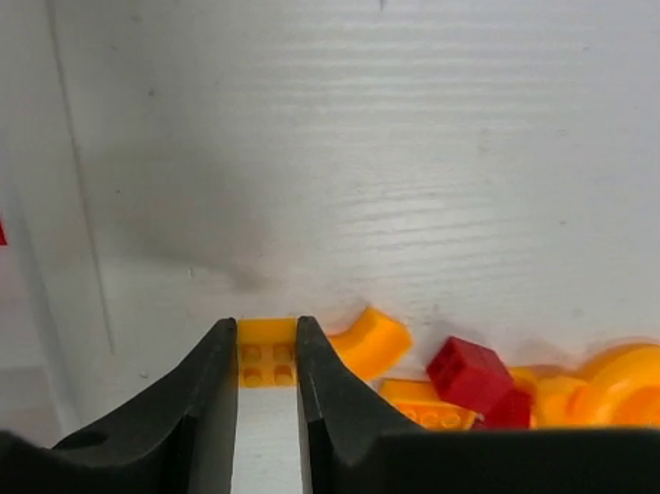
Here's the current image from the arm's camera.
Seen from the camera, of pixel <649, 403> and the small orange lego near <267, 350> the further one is pixel <649, 403>.
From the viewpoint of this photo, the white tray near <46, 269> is 14 centimetres away.
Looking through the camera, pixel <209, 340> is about 12 centimetres away.
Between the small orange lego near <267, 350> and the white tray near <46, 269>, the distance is 6 centimetres.
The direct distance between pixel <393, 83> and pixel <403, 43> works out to 1 centimetre.
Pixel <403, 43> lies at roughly 14 centimetres from the camera.
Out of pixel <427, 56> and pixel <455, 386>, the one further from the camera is pixel <455, 386>.
